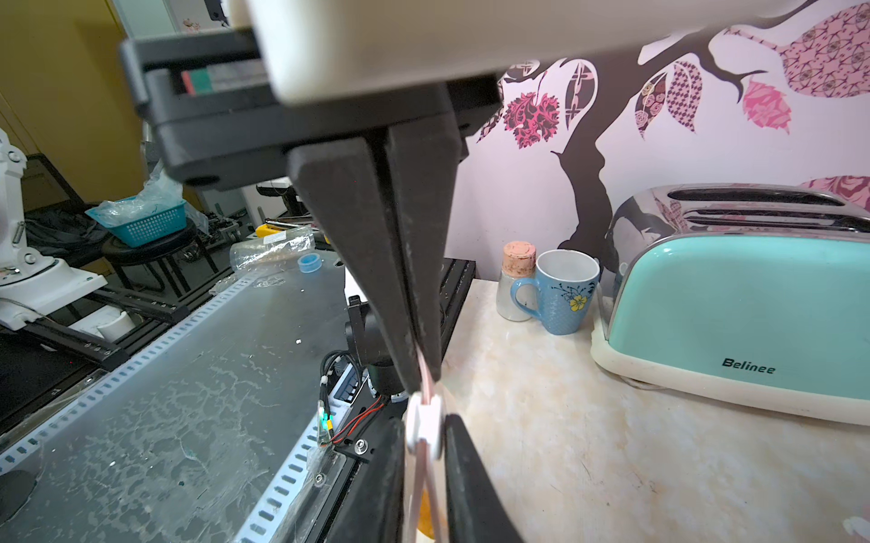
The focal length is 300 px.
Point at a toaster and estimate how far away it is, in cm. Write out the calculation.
Position in the image: (732, 315)
Endpoints: (727, 401), (756, 184)
Size in the image = sqrt((756 - 727)^2 + (401 - 184)^2) = 219 px
Real size: about 23.8 cm
Distance from the camera = focal length * real size / size in the image = 300 * 23.8 / 219 = 32.6 cm
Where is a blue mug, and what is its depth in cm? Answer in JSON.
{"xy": [566, 270], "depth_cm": 45.0}
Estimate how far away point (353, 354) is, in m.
0.32
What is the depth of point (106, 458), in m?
0.37
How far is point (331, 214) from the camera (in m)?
0.08
